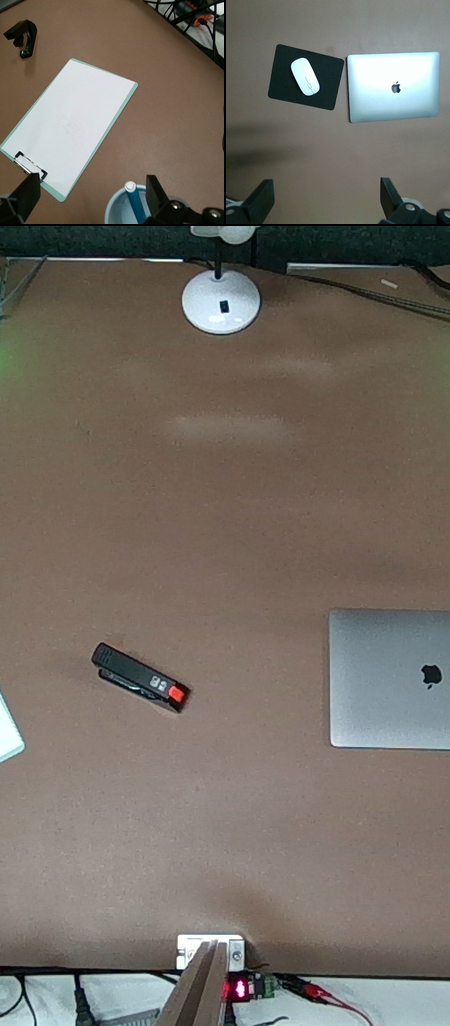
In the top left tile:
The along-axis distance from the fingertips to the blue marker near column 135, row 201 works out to 65 millimeters.
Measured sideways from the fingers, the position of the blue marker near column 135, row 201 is 50 millimeters to the right.
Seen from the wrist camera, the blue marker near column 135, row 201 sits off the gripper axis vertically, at 65 millimeters down.
